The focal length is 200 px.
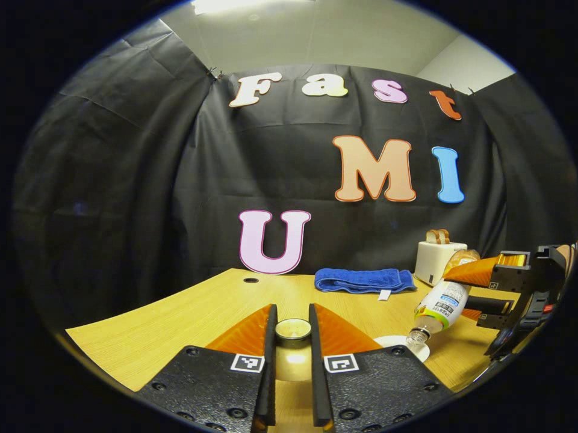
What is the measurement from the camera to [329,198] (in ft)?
2.416

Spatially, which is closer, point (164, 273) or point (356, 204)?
point (164, 273)

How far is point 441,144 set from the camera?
65.6cm

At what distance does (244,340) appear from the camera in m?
0.093

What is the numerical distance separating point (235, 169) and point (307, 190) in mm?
330

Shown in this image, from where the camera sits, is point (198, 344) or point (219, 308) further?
point (219, 308)

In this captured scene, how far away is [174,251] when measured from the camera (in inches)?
24.75

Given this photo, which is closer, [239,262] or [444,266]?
[444,266]

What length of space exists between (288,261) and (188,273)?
406mm

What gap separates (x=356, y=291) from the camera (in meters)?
0.503

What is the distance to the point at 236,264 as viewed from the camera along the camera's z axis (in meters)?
0.752

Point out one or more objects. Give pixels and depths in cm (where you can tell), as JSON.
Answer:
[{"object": "saucer", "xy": [391, 341]}, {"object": "teacup lid", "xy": [293, 329], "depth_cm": 11.5}, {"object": "folded blue towel", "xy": [364, 280], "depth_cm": 55.3}, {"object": "white toaster", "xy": [435, 260], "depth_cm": 47.5}]

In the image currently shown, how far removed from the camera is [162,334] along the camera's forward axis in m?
0.203

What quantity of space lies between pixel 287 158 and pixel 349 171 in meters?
0.267

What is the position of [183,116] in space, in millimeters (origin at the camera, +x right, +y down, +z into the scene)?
(-475, -509, 656)

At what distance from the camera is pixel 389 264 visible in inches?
26.65

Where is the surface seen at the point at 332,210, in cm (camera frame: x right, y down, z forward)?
(16.7, -2.5, 73.1)

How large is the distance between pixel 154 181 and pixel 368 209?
80.3 centimetres
